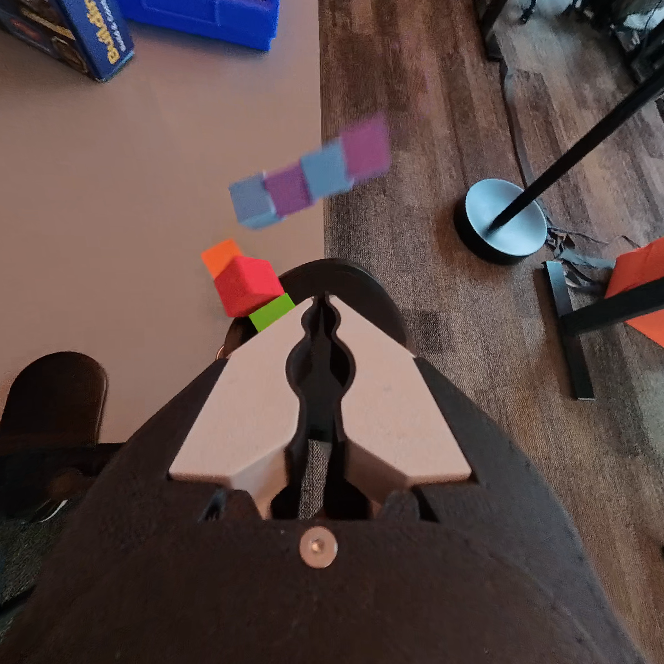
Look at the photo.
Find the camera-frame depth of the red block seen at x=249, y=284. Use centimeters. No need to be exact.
13 centimeters.

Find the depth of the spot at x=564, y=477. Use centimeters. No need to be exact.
109 centimeters.

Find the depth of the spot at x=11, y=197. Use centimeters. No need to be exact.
26 centimeters.

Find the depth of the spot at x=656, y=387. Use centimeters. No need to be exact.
129 centimeters.

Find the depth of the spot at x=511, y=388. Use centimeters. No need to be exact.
115 centimeters.

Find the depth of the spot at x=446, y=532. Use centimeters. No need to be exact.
5 centimeters.

